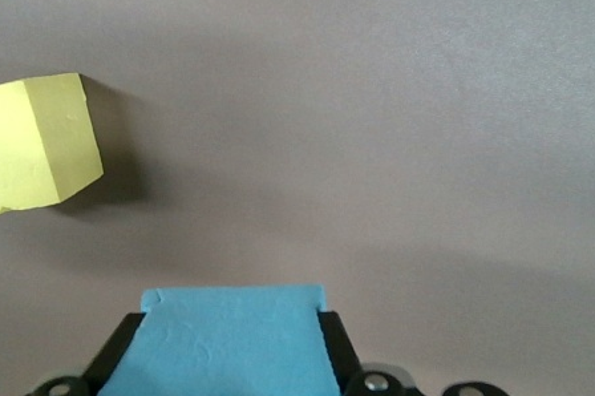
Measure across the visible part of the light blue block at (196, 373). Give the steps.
Actual span ≈ 5.2 cm
Edges: (113, 373), (332, 373)
Span in pixels = 332 − 113 = 219 px
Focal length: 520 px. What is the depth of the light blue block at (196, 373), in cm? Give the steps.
Depth = focal length × actual span / span in pixels = 520 × 5.2 / 219 = 12.3 cm
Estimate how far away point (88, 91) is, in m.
0.299
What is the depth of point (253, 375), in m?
0.120
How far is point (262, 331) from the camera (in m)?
0.140
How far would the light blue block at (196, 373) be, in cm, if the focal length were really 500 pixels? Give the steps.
Depth = focal length × actual span / span in pixels = 500 × 5.2 / 219 = 11.9 cm
